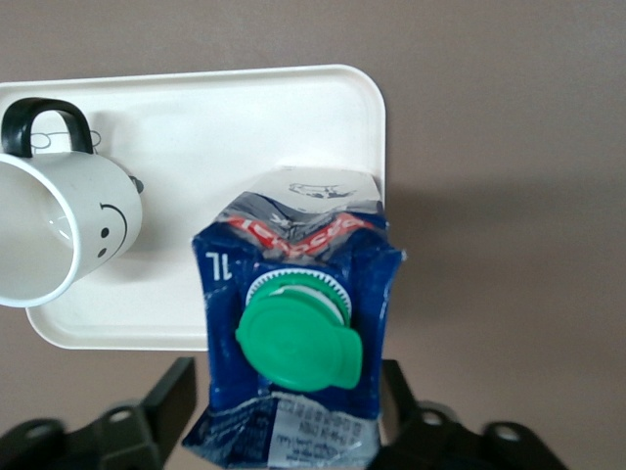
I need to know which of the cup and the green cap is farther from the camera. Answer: The cup, it's more distant.
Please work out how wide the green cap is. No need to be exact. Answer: I'd put it at 33 millimeters.
